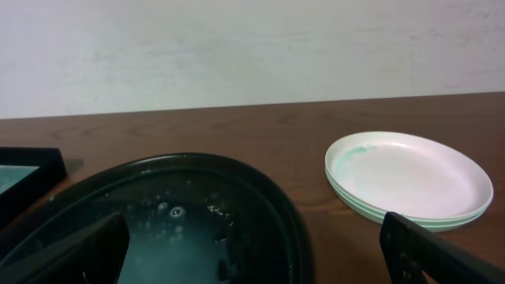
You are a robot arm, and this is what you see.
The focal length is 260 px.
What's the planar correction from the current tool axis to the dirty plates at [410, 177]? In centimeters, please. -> right: 21.3 centimeters / down: 11.5 centimeters
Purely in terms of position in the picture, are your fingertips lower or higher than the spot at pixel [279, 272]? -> higher
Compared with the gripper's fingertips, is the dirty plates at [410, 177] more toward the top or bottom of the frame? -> top
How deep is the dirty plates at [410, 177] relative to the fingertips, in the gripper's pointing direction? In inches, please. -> 8.6 inches
